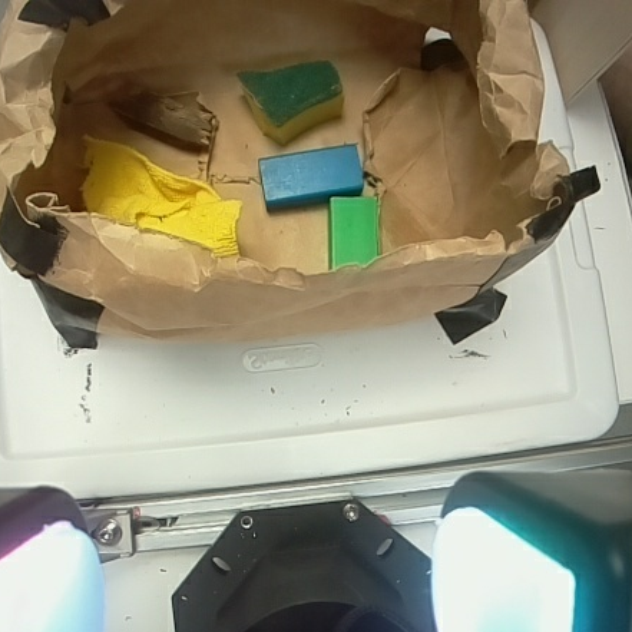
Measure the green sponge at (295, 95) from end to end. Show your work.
Real span ≈ 5.5 cm
Edge pixels: (252, 111), (340, 80)
Apparent span = √((340 - 252)² + (111 - 80)²) = 93 px
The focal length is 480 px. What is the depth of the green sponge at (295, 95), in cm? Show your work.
Depth = focal length × real span / apparent span = 480 × 5.5 / 93 = 28.4 cm
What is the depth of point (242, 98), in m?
0.30
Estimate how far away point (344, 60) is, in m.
0.30
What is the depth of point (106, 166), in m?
0.29
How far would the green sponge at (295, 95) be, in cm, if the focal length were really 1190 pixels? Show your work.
Depth = focal length × real span / apparent span = 1190 × 5.5 / 93 = 70.4 cm
